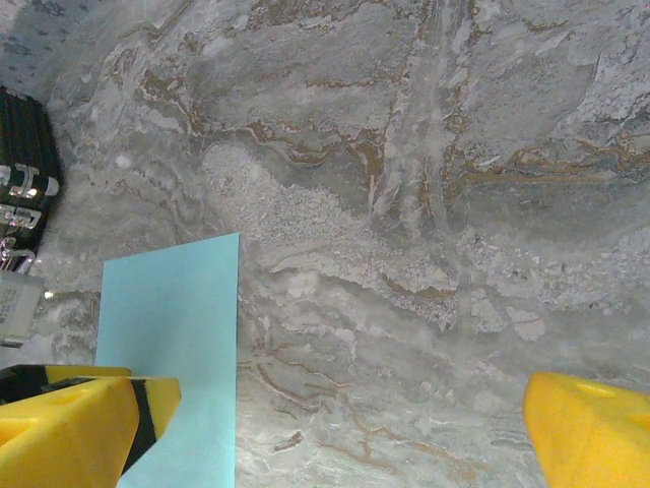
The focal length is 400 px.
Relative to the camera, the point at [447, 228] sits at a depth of 19.5 centimeters.
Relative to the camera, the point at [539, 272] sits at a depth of 16.8 centimeters.
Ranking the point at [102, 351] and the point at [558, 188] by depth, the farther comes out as the point at [102, 351].
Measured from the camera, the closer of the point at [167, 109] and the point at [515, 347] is the point at [515, 347].
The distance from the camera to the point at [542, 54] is 18.1 centimeters.
